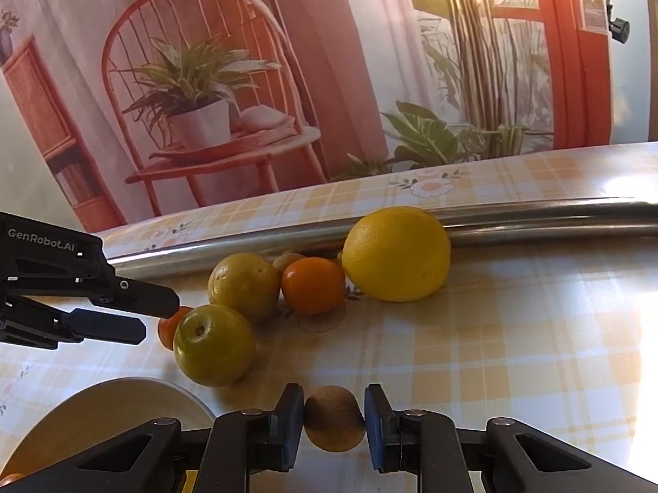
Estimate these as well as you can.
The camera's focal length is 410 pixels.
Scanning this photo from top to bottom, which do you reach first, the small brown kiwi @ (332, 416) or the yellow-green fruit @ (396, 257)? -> The yellow-green fruit.
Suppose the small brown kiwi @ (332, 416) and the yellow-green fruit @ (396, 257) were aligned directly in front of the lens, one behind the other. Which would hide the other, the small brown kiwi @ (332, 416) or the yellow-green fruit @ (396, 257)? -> The small brown kiwi.
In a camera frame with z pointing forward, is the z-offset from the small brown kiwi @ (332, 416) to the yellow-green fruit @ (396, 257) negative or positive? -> Positive.
